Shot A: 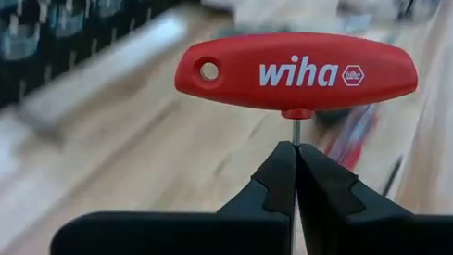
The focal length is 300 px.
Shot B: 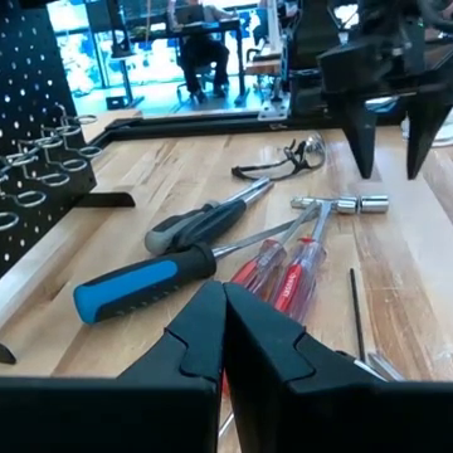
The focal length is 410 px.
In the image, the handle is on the left.
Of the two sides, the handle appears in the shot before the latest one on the right.
